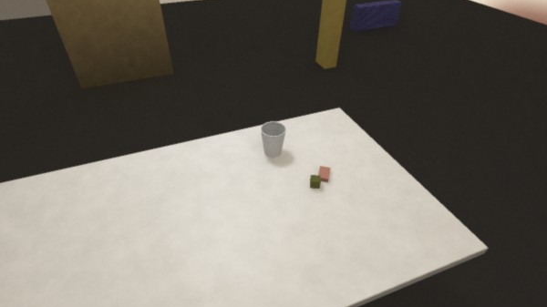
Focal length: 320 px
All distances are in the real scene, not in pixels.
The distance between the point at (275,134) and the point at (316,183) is 0.252 metres.
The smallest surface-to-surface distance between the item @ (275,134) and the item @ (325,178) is 0.149 metres.
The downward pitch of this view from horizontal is 40°.
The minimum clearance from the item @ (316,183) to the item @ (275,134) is 0.156 metres.
